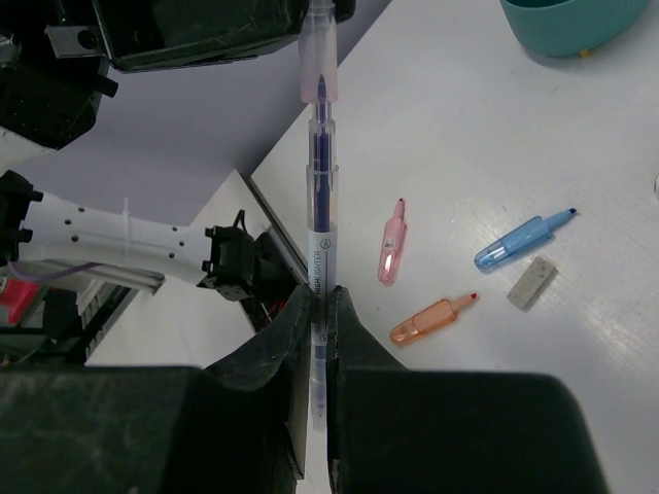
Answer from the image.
The surface at (612, 269) and the surface at (158, 269): which one is nearer to the camera?
a) the surface at (612, 269)
b) the surface at (158, 269)
a)
how much further is the surface at (61, 315) than the surface at (2, 249) from the cam
a) 1149 mm
b) 1875 mm
a)
Estimate the camera's range to the surface at (449, 359).
a) 165 mm
b) 444 mm
c) 270 mm
b)
Tell me the distance from the camera to the surface at (7, 305).
a) 2540 mm
b) 5327 mm
c) 578 mm
d) 1211 mm
d)
does the surface at (206, 56) exceed 170 mm in distance from the camera
a) No
b) Yes
a)
